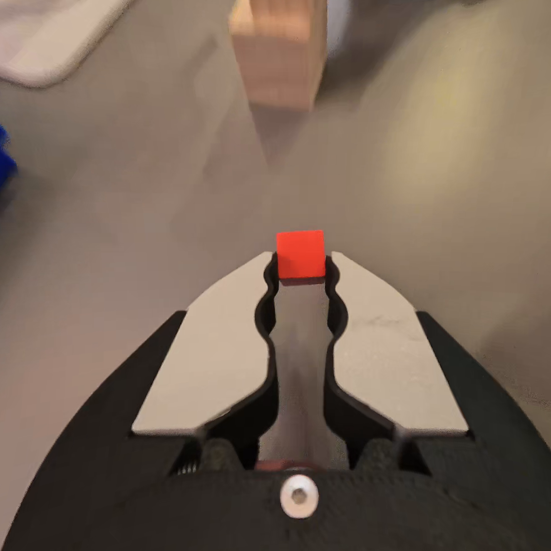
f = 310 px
> Please report the distance between the lens and point (509,297). Tell me briefly.
The distance between the lens and point (509,297) is 163mm.
> Q: distance between the tower near (280,31) and the small red cube near (300,253)? Answer in a sentence.
The distance from the tower near (280,31) to the small red cube near (300,253) is 146mm.
> Which of point (426,319) and the small red cube near (300,253) is at the front, depth-wise? Answer in a sentence.
Looking at point (426,319) and the small red cube near (300,253), what sits nearer the lens is point (426,319).
> Measure point (285,339) to point (109,108), straight line. Answer in a sentence.
The vector from point (285,339) to point (109,108) has a length of 228mm.
> What's the straight distance from point (155,67) over to point (12,160)? Answer in a sentence.
The direct distance between point (155,67) and point (12,160) works out to 129mm.
> Which lies at a shorter distance from the camera: point (109,108) or the tower near (280,31)? Answer in a sentence.
Of point (109,108) and the tower near (280,31), the shallower in depth is the tower near (280,31).
> Quick one: point (285,339) or point (151,138), which is farther out from the camera? Answer in a sentence.
Comparing how far point (151,138) and point (285,339) are from the camera, the farther is point (151,138).
